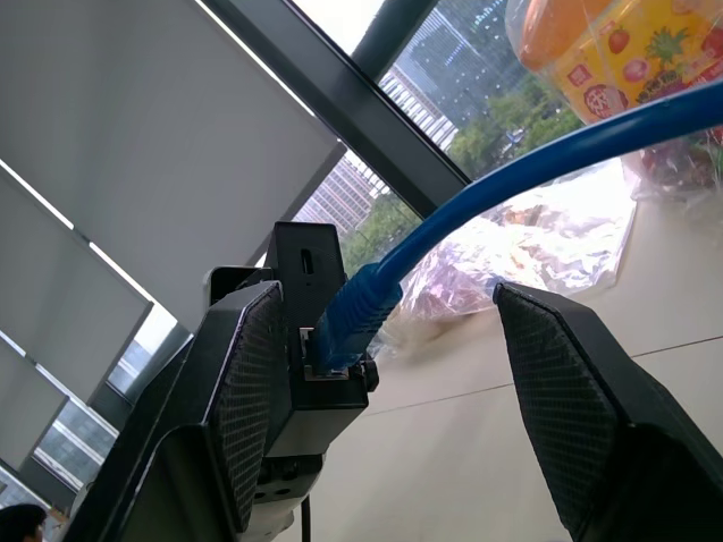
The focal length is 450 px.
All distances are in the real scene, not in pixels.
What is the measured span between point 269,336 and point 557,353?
0.051 metres

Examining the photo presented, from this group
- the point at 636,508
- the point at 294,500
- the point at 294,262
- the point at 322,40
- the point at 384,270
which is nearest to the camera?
the point at 636,508

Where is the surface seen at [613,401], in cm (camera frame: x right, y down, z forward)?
(3.4, 1.8, 6.1)

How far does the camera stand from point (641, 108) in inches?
2.47

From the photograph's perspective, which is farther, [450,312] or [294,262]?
[450,312]

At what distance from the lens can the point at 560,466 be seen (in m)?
0.074

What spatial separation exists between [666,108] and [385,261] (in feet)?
0.166

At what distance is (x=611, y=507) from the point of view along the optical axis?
64 millimetres

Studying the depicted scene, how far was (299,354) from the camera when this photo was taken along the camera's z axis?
0.112 metres

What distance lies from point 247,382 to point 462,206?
1.85 inches

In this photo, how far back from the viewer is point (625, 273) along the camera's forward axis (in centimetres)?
35.7

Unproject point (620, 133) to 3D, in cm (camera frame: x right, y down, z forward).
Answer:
(3.7, -2.0, 6.3)

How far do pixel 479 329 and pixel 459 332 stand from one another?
0.037m

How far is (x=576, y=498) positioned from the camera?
69 millimetres

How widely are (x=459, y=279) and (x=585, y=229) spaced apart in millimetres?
136

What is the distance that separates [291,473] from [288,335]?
77 mm

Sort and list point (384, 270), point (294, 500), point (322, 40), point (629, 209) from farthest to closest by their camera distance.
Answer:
1. point (322, 40)
2. point (629, 209)
3. point (294, 500)
4. point (384, 270)

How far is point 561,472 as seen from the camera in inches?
2.88

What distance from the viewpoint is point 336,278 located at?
128mm

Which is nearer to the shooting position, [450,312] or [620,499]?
[620,499]

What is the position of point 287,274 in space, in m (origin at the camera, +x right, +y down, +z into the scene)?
(-0.020, 0.001, 0.124)

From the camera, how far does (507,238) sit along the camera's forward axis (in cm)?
48.8

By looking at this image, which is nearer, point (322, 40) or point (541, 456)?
point (541, 456)
